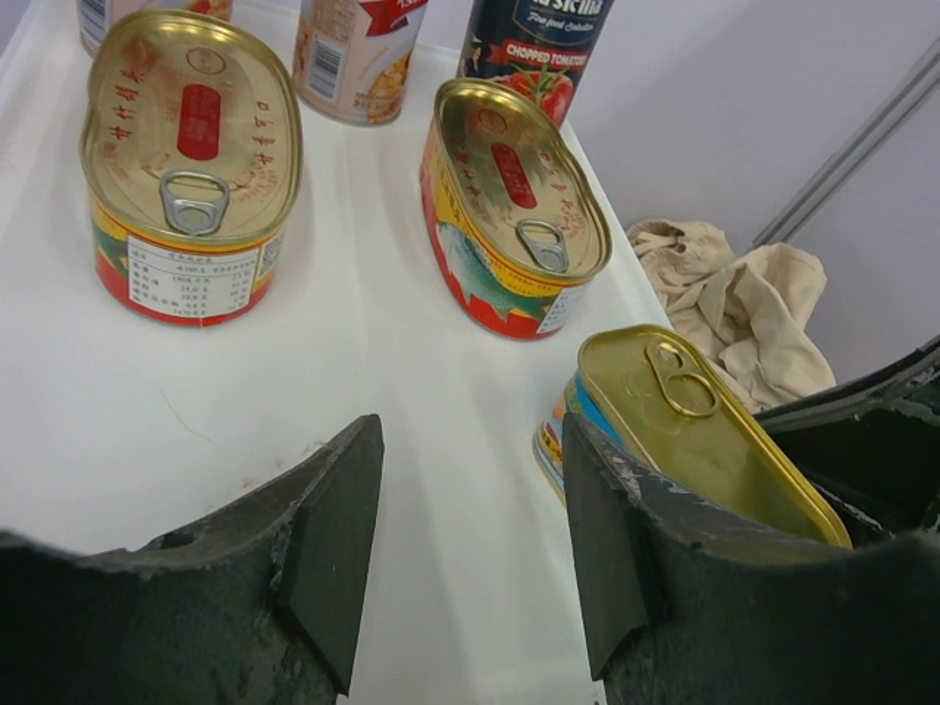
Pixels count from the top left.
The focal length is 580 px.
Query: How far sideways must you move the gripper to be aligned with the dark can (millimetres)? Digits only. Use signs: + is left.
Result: -31
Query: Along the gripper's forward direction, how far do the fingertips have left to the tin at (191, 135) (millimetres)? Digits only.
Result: 113
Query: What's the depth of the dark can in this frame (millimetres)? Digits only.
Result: 300
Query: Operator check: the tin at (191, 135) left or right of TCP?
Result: left
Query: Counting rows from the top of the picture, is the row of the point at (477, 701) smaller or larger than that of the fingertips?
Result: larger
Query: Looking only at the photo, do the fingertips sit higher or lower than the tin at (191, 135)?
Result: lower
